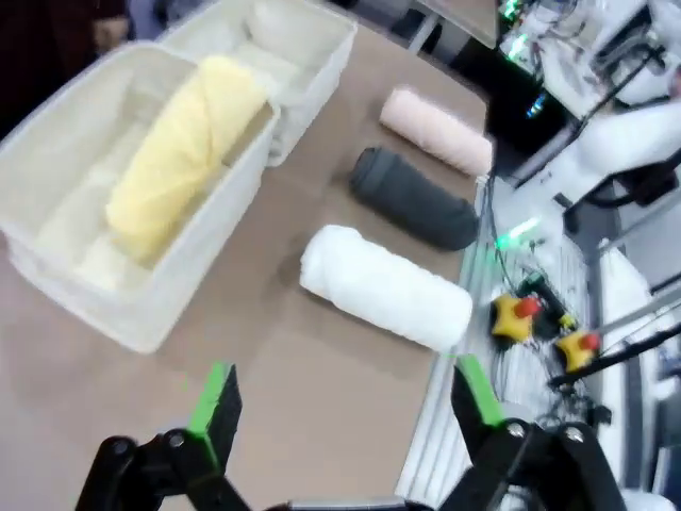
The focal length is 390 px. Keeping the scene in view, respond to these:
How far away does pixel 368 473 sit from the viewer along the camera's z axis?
0.392 m

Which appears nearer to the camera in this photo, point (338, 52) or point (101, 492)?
point (101, 492)

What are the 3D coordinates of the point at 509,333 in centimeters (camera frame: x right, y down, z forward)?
(33.5, 14.3, 70.8)

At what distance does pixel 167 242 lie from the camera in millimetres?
412

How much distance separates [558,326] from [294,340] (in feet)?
2.219

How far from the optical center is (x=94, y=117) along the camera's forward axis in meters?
0.369

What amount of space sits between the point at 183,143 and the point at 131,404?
26.6 cm

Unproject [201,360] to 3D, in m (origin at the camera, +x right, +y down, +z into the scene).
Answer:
(-0.146, 0.104, 0.382)

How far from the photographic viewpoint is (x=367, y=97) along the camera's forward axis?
688 mm

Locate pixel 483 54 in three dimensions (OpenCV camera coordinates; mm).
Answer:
(779, -1121, 1792)

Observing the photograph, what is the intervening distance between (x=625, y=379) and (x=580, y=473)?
1.062m

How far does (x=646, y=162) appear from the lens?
22.19 inches

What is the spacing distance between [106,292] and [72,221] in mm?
209

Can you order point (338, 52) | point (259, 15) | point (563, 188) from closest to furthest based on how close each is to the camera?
point (338, 52) → point (259, 15) → point (563, 188)

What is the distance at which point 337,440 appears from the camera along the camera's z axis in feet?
1.308

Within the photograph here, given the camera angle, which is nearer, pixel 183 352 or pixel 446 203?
pixel 183 352

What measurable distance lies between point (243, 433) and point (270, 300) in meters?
0.155

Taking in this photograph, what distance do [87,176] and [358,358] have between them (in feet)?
1.356

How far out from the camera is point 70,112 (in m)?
0.321

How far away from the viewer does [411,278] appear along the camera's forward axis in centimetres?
43.9

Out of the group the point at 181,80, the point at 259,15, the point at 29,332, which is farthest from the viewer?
the point at 259,15

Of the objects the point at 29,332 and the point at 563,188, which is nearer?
the point at 29,332

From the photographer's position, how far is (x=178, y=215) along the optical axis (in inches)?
15.42
